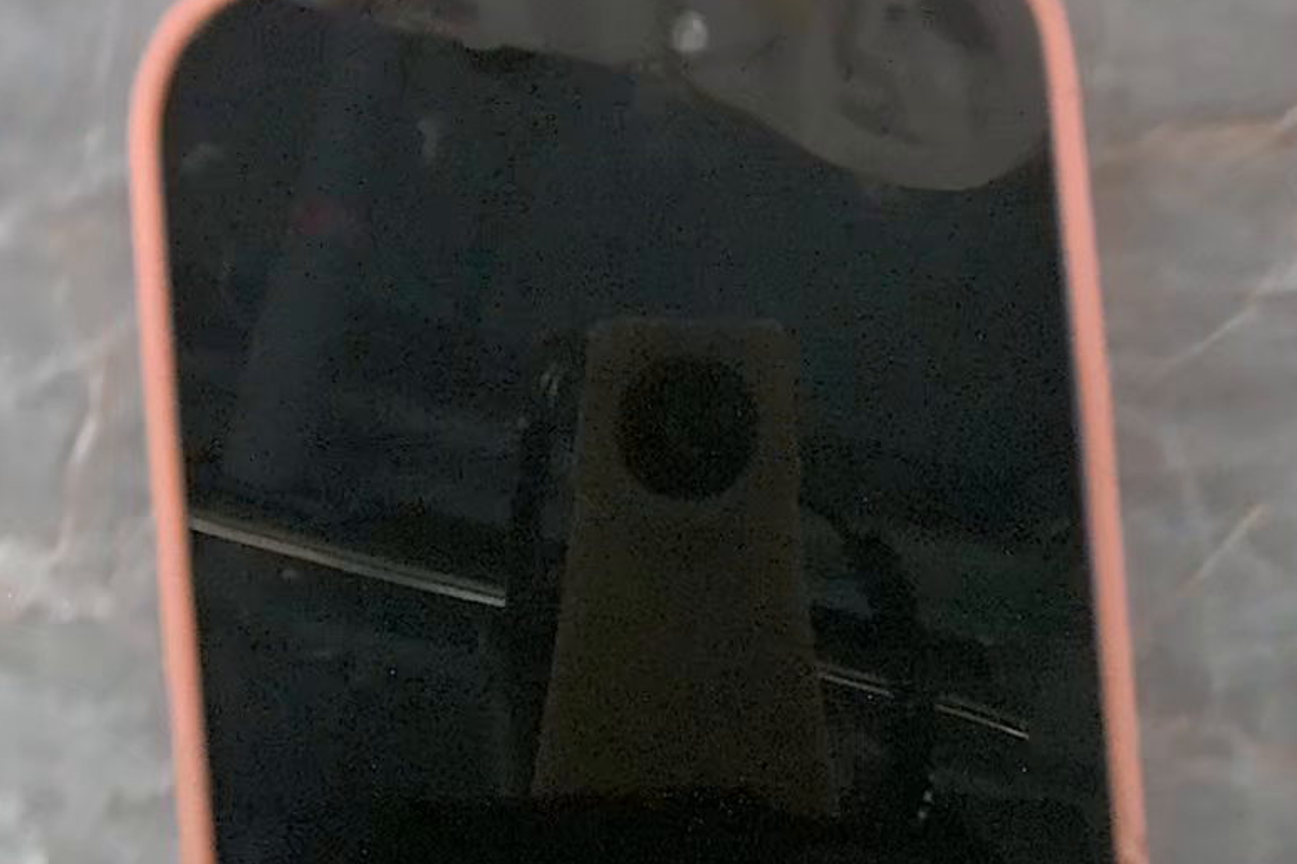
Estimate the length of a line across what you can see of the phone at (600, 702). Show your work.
Physical size ≈ 7.6 cm
Opposite edges: (172, 738), (1129, 658)
Size in pixels = √((1129 − 172)² + (738 − 658)²) = 960 px
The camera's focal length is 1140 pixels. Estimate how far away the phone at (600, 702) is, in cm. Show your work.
Depth = focal length × physical size ÷ size in pixels = 1140 × 7.6 ÷ 960 = 9.0 cm
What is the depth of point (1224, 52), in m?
0.100
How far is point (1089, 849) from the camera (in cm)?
9.0
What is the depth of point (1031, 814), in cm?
9.0
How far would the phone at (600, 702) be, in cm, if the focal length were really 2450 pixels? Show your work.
Depth = focal length × physical size ÷ size in pixels = 2450 × 7.6 ÷ 960 = 19.4 cm
